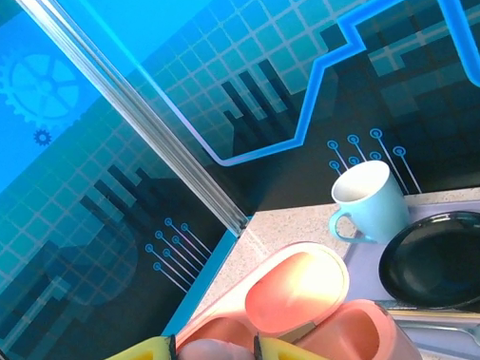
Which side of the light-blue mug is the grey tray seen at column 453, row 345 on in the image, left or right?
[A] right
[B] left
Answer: A
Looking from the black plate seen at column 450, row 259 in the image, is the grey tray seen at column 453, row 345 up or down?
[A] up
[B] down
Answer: B
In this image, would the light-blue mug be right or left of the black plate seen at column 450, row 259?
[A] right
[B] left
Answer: B
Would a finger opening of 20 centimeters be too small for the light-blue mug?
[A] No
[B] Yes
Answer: A
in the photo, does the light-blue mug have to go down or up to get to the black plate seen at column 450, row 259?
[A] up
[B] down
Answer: B
